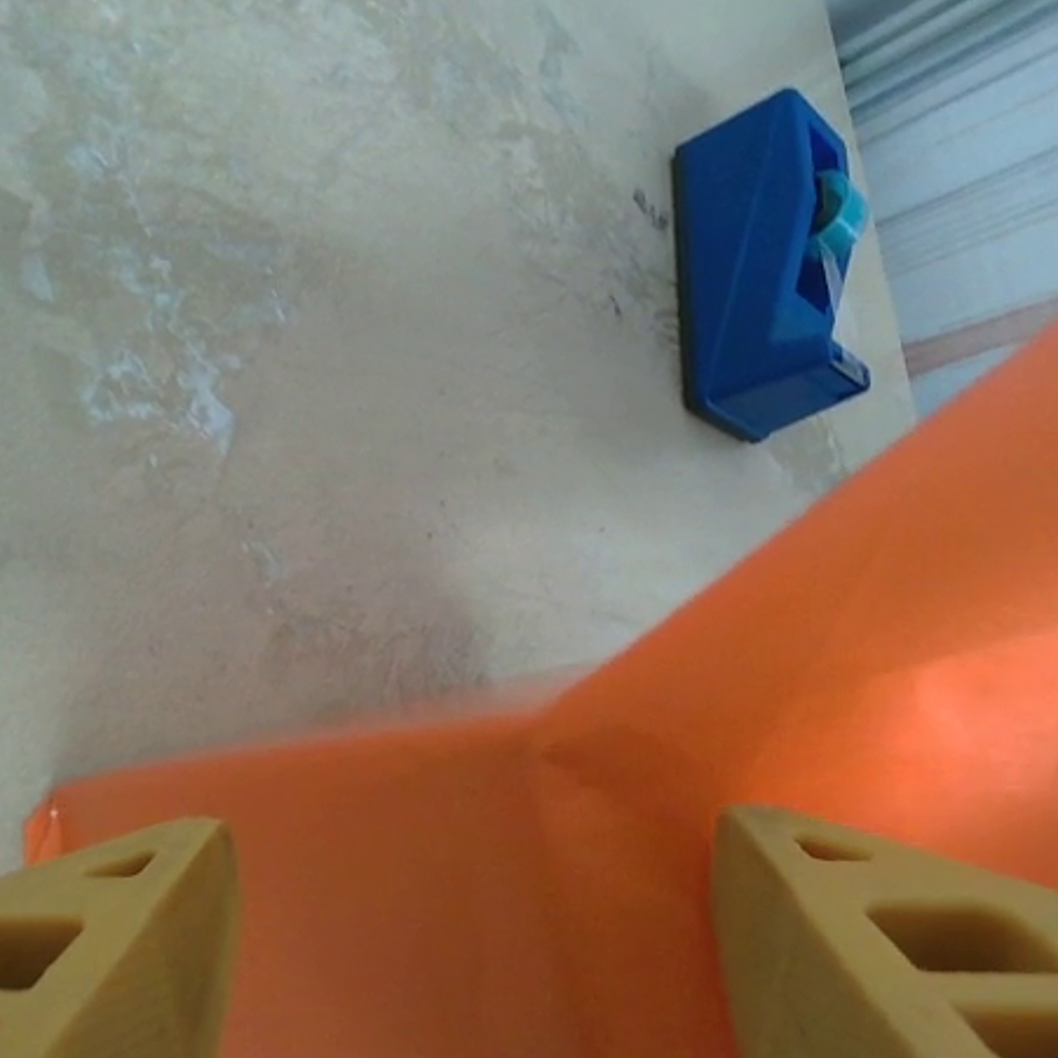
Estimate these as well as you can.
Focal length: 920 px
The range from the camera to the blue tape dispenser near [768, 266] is 415 mm.
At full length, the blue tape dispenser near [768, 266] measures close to 157 mm.
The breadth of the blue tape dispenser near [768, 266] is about 84 mm.
